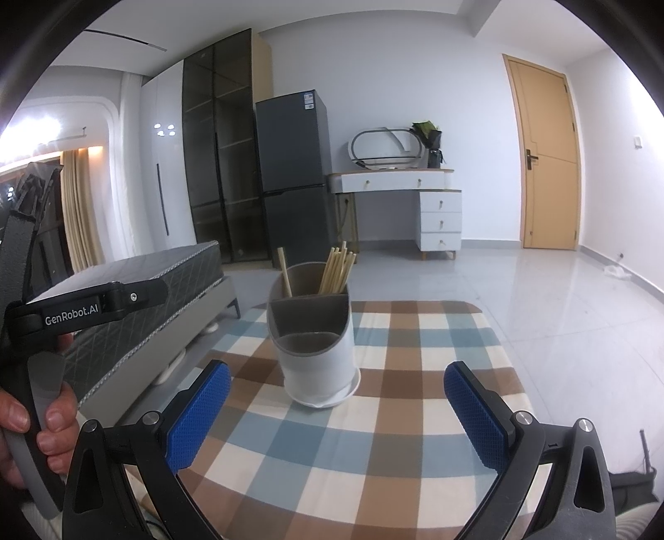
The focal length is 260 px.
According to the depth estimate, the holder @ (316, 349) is 0.3 metres from the camera.
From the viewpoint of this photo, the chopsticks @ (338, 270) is 0.3 metres away.
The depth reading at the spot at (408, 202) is 2.2 metres.
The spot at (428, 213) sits 1.7 metres from the camera.
